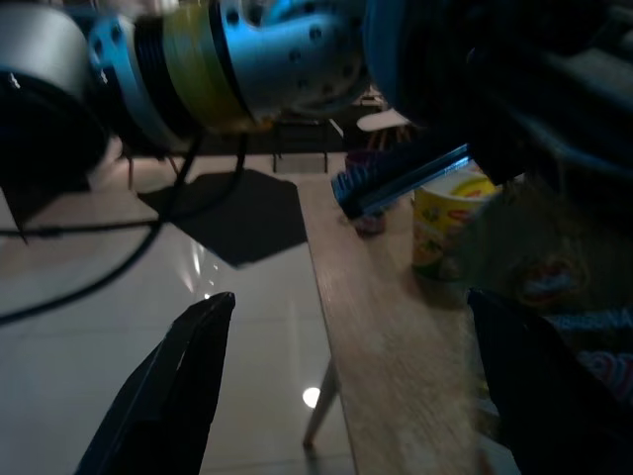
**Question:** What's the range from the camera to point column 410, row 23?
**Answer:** I'd say 11.6 cm.

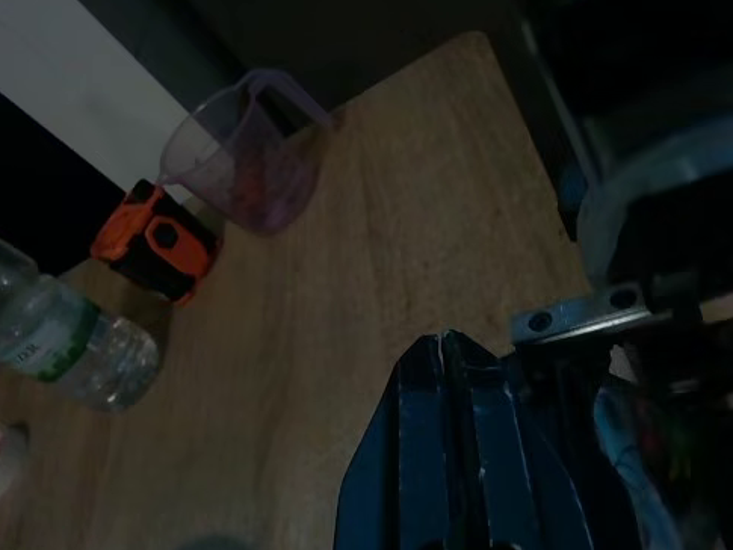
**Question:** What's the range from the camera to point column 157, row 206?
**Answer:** I'd say 53.4 cm.

